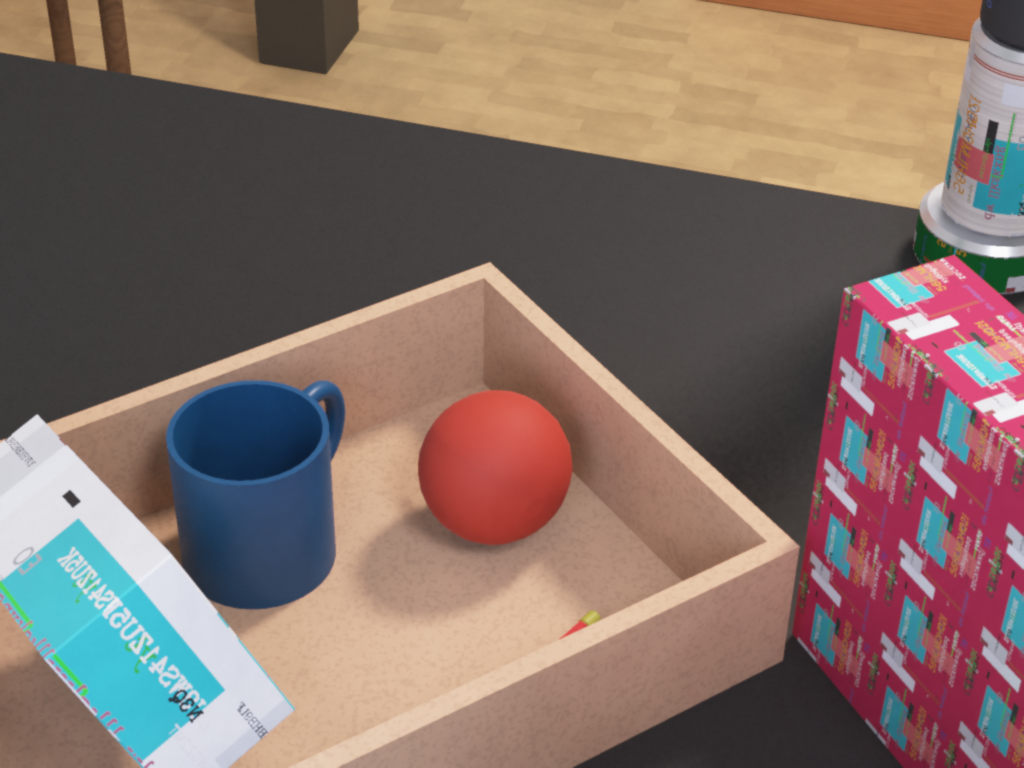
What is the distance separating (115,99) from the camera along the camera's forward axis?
132.0 centimetres

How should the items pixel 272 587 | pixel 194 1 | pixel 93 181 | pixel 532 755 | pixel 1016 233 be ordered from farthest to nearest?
pixel 194 1
pixel 93 181
pixel 1016 233
pixel 272 587
pixel 532 755

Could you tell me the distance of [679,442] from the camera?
0.938 m

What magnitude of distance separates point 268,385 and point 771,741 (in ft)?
0.964

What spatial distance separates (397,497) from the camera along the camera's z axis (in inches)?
39.80

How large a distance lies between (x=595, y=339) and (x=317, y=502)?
0.253 metres

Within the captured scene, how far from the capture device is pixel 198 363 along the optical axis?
1100 mm

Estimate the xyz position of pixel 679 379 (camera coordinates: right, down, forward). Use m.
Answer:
(0.094, -0.003, 1.095)

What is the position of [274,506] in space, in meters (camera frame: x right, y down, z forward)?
(-0.110, 0.057, 0.908)

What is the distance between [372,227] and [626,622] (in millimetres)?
435

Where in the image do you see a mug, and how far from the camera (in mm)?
(259, 519), 910 mm

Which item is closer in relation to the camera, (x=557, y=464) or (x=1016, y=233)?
(x=557, y=464)

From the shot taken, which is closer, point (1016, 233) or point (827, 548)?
point (827, 548)

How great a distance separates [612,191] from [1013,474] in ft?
1.775

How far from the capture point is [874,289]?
81.2cm

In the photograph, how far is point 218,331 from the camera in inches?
44.20

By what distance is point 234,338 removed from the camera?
1118 millimetres

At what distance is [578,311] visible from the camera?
3.749 ft
